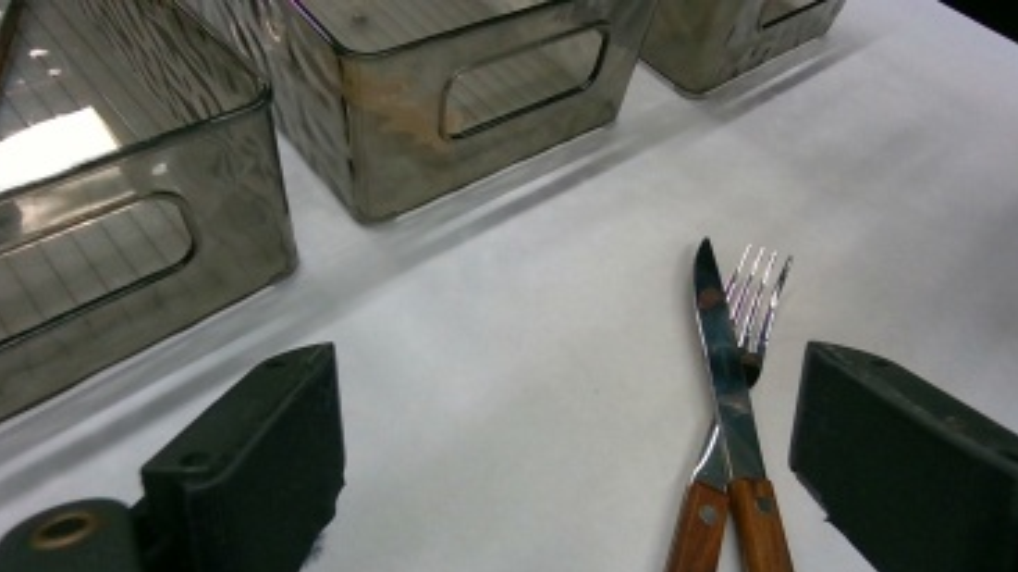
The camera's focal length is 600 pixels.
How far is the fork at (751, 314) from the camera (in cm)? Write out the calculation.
Physical size ~ 1.8 cm
Edge pixels: (730, 309), (773, 321)
Size in the image = sqrt((773 - 730)**2 + (321 - 309)**2) = 45 px
Depth = focal length * physical size / size in the image = 600 * 1.8 / 45 = 24.0 cm
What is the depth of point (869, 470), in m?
0.081
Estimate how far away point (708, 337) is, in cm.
22.8
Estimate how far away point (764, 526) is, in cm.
18.6
